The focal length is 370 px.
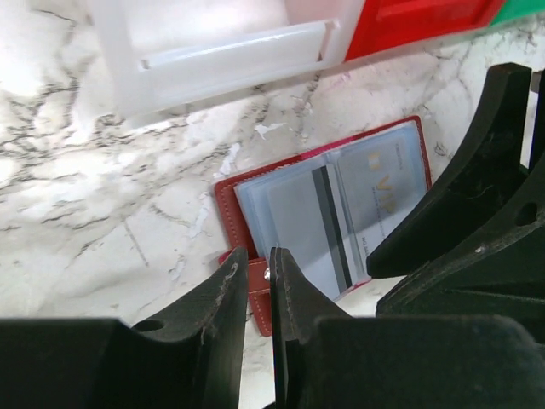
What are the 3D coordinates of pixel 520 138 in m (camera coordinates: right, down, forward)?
(0.115, -0.031, 0.168)

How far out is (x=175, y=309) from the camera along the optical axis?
0.277ft

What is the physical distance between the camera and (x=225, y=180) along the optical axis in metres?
0.21

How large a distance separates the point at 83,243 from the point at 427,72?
0.25 meters

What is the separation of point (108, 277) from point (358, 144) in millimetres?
170

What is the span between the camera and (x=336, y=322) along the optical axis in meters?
0.03

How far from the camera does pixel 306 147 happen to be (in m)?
0.24

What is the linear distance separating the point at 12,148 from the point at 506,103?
0.23 m

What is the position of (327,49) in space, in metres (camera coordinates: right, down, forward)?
(0.029, -0.080, 0.191)

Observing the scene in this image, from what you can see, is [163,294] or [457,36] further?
[457,36]

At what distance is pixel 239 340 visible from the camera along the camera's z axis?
0.11 m

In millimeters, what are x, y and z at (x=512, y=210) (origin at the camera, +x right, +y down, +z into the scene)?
(91, 2, 136)

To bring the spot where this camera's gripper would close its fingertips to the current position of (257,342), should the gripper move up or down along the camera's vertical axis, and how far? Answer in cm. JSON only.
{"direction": "down", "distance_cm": 6.9}

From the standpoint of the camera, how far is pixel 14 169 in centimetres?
17.6

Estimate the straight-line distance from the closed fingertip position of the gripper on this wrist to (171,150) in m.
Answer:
0.09

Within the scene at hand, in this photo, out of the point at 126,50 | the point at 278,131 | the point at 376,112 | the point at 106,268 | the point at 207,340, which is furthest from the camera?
the point at 376,112

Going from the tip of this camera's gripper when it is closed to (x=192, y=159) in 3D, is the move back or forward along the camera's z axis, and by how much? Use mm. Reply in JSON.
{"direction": "forward", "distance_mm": 59}

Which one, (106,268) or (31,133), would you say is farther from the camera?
(106,268)

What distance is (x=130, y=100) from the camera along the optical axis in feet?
0.52

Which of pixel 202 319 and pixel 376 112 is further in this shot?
pixel 376 112

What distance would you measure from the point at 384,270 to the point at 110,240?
0.487 ft

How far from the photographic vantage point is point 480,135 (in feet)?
0.56

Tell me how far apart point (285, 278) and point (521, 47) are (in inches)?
12.85

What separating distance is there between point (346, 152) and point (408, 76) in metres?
0.08

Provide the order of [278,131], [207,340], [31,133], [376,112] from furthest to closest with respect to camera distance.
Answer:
[376,112], [278,131], [31,133], [207,340]

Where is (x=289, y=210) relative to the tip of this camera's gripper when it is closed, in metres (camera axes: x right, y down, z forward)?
(0.015, -0.017, 0.075)

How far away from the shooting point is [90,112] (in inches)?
7.31
